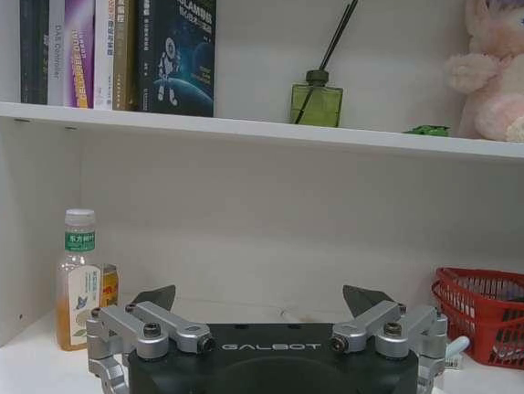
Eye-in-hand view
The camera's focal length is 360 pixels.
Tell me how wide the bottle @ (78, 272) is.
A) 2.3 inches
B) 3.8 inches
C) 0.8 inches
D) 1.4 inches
A)

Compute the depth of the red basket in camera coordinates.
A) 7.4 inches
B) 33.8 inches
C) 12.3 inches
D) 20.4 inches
D)

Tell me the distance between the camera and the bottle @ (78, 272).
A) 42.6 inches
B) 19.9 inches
B)

